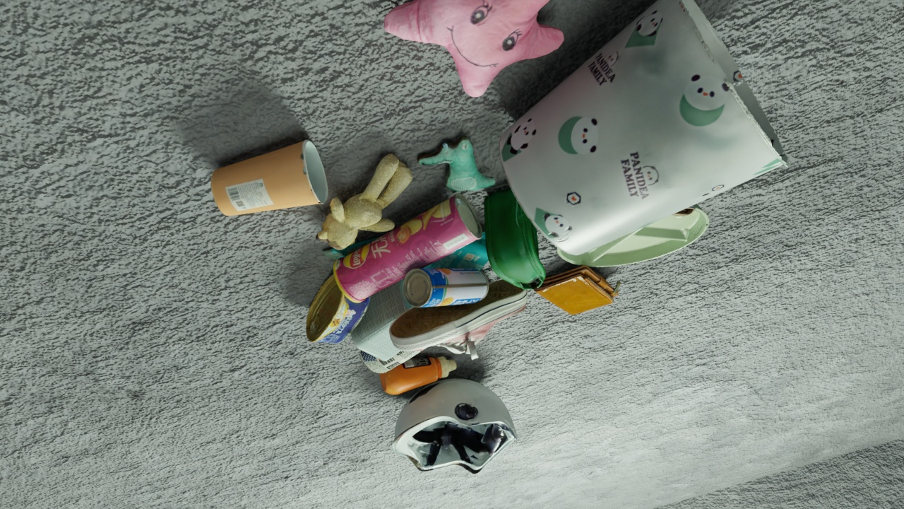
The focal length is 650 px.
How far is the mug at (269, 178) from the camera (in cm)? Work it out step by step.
Edges: (213, 196), (324, 169)
True size across the view ≈ 13.9 cm
Size in pixels = √((324 - 213)² + (196 - 169)²) = 114 px
Distance = focal length × true size / size in pixels = 650 × 13.9 / 114 = 79.3 cm
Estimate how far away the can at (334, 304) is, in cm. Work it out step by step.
Edges: (342, 291), (309, 340)
True size across the view ≈ 9.3 cm
Size in pixels = √((342 - 309)² + (340 - 291)²) = 59 px
Distance = focal length × true size / size in pixels = 650 × 9.3 / 59 = 102.5 cm
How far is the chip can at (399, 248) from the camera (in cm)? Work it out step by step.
Edges: (338, 286), (474, 213)
True size across the view ≈ 21.7 cm
Size in pixels = √((474 - 338)² + (286 - 213)²) = 154 px
Distance = focal length × true size / size in pixels = 650 × 21.7 / 154 = 91.6 cm
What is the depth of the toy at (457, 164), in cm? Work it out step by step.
Edges: (442, 143), (473, 191)
True size across the view ≈ 7.5 cm
Size in pixels = √((473 - 442)² + (191 - 143)²) = 57 px
Distance = focal length × true size / size in pixels = 650 × 7.5 / 57 = 85.5 cm
